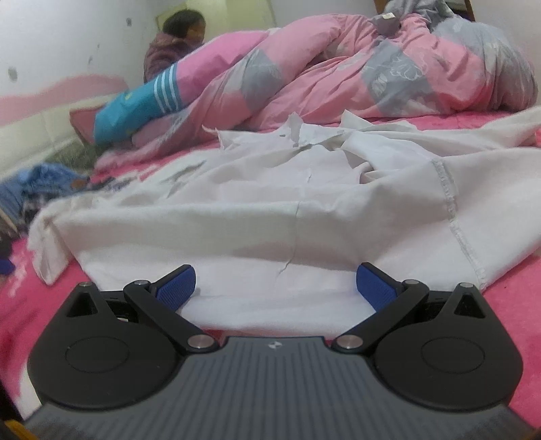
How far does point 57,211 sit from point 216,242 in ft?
1.272

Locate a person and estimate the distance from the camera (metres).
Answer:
(169, 47), 0.918 metres

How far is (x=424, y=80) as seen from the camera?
1.386 ft

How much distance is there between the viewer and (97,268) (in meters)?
0.178

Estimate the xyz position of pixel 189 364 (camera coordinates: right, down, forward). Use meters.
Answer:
(-0.019, 0.035, 0.047)

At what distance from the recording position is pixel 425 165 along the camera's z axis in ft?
0.453

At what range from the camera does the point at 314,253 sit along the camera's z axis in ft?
0.468

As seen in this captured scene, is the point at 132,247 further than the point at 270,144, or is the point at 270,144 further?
the point at 270,144

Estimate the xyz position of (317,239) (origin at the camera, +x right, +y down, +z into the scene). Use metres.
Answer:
(0.025, 0.018, 0.143)

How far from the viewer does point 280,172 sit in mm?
316

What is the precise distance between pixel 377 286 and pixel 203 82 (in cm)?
73.7

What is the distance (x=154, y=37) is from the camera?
171.3cm

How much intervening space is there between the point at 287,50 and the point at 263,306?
0.704 m

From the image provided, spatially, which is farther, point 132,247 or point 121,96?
point 121,96

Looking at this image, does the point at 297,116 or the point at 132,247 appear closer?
the point at 132,247

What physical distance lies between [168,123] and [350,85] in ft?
1.669

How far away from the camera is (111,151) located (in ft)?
2.549

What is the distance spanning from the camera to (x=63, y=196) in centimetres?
47.0
